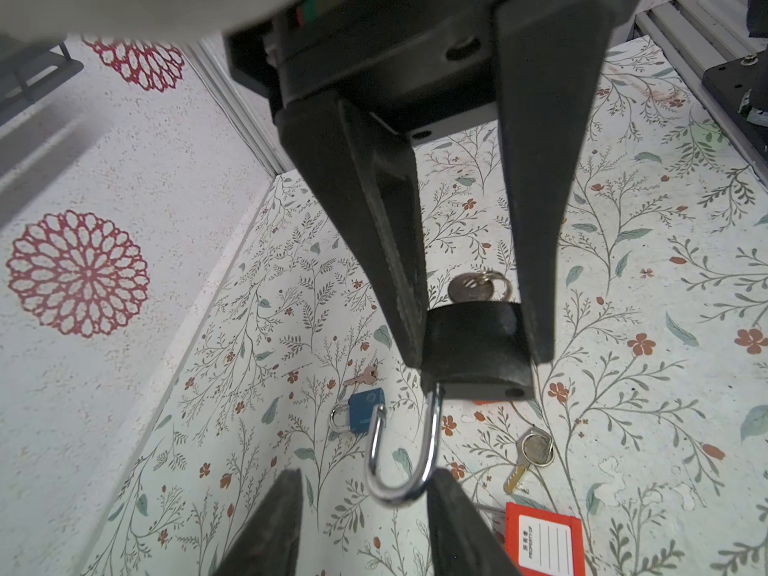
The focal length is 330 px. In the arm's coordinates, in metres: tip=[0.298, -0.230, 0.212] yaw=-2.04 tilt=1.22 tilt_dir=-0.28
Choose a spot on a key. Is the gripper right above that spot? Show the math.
Key: at (536, 452)
Spot straight below the gripper: (494, 555)
Error right in the image ~ 0.047 m
Error up in the image ~ 0.058 m
Image right, in the arm's axes = (cos(yaw), sin(yaw)) = (cos(-2.04), sin(-2.04)) = (-0.452, -0.892)
Image up, in the arm's axes = (-sin(yaw), cos(yaw)) = (0.892, -0.452)
Move = error right * image right + error up * image up = 0.047 * (-0.452, -0.892) + 0.058 * (0.892, -0.452) = (0.030, -0.068) m
Goal = tip + move = (0.298, -0.230) + (0.030, -0.068) = (0.328, -0.298) m
Length of the move = sqrt(0.030**2 + (-0.068)**2) = 0.074 m
Lined up (within 0.02 m)? 0.074 >= 0.02, so no
